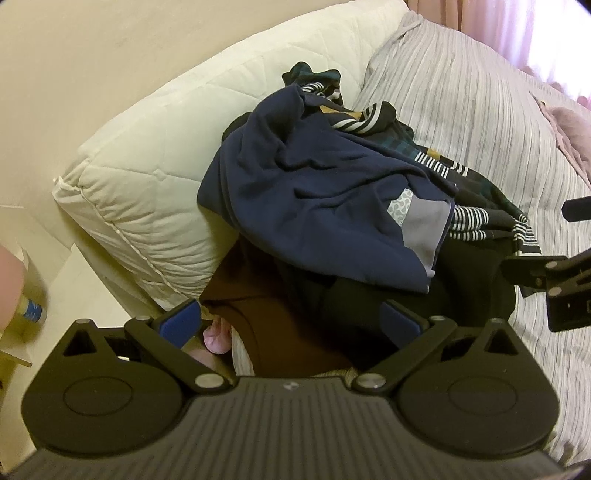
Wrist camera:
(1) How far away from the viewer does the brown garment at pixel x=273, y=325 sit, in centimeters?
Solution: about 37.9 centimeters
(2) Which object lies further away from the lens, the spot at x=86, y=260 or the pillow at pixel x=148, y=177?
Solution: the spot at x=86, y=260
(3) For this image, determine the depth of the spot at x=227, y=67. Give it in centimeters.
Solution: about 39.7 centimeters
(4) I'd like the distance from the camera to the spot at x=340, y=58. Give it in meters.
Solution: about 0.540 meters
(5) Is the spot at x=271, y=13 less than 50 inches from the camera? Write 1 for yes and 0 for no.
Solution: 1
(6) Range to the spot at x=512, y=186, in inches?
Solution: about 17.1 inches
